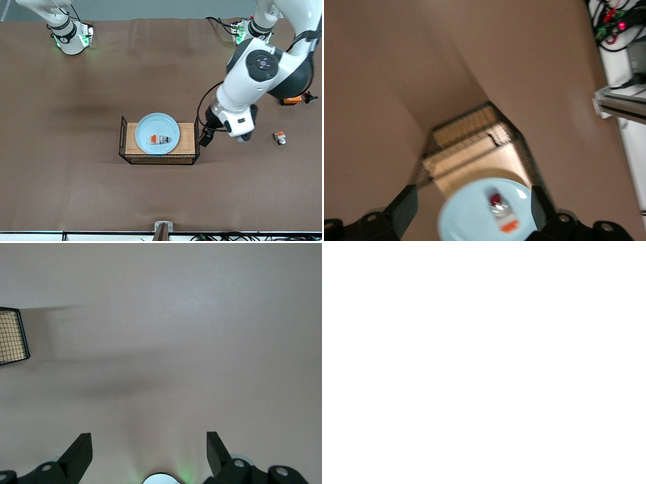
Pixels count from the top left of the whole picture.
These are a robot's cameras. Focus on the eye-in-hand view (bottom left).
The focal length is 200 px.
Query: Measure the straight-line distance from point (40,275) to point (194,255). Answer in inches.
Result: Approx. 18.2 inches.
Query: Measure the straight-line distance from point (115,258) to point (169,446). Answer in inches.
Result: Approx. 25.4 inches.
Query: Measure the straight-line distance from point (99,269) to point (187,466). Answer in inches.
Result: Approx. 29.0 inches.
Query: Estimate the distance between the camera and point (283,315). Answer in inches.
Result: Approx. 23.5 inches.
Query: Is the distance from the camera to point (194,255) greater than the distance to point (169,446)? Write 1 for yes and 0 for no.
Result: 0
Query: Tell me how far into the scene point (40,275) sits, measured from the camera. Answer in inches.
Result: Approx. 22.8 inches.
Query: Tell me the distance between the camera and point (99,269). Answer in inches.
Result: Approx. 22.7 inches.
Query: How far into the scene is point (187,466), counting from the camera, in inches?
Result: Approx. 28.4 inches.
